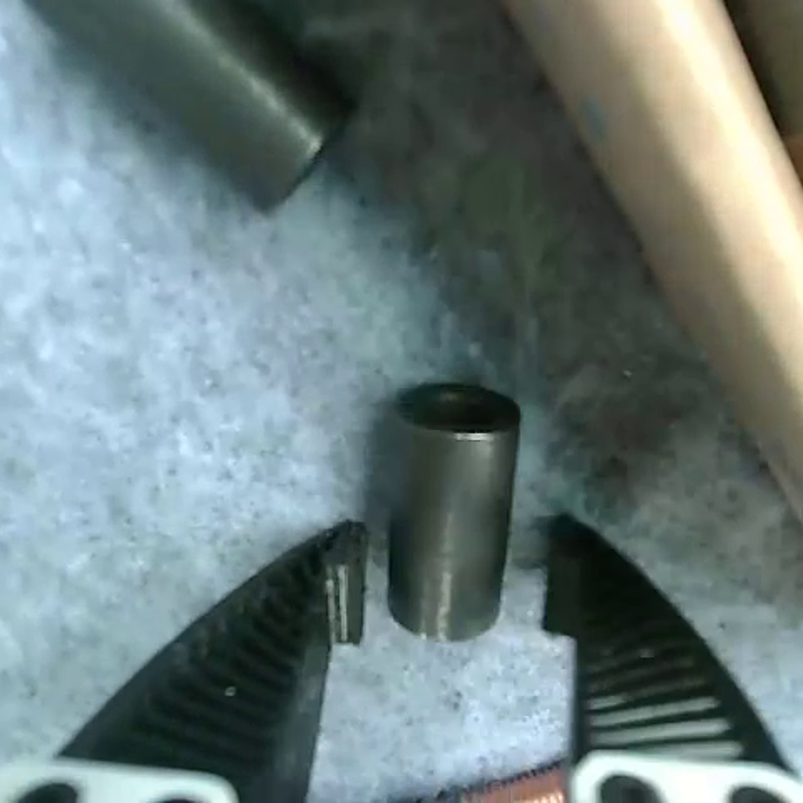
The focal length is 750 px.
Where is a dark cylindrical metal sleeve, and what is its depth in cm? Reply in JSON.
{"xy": [455, 430], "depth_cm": 9.6}
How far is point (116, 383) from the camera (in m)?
0.110
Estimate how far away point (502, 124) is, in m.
0.096
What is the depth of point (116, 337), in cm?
10.7
